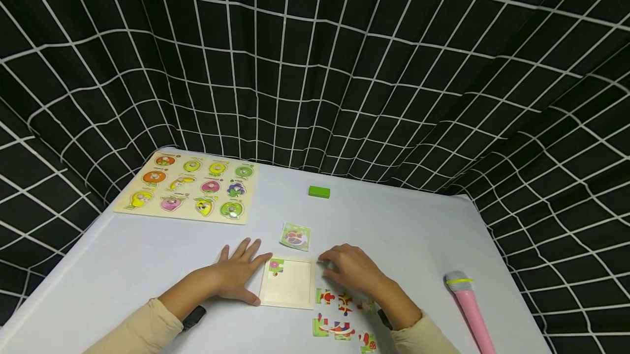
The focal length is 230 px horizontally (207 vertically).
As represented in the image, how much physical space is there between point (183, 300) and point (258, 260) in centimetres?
16.1

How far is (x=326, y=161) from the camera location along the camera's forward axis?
0.70 metres

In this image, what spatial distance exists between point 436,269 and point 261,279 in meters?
0.42

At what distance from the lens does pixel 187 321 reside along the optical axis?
379 mm

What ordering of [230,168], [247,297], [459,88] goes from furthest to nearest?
[230,168], [459,88], [247,297]

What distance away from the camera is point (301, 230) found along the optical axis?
58.0 centimetres

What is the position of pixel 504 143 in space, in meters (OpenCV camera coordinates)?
(0.559, -0.108, 0.673)

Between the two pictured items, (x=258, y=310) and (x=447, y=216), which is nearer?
(x=258, y=310)

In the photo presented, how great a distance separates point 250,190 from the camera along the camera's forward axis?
630 millimetres

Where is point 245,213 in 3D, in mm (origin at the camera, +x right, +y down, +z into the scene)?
(-159, 101, 583)

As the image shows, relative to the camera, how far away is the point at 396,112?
0.54 m

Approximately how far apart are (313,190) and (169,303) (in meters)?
0.42

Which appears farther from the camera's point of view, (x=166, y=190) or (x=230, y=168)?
(x=230, y=168)

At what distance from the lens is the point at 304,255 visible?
0.54 metres

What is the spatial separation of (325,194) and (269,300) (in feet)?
1.04

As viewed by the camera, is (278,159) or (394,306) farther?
(278,159)

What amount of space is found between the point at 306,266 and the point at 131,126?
566mm

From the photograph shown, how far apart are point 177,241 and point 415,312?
0.48 m

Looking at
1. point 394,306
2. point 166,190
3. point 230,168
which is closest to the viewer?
point 394,306

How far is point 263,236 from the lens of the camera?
55.5 centimetres

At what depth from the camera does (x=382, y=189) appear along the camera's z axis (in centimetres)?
73.1

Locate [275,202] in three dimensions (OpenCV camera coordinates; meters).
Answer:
(-0.090, 0.075, 0.619)

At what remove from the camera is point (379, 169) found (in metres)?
0.70
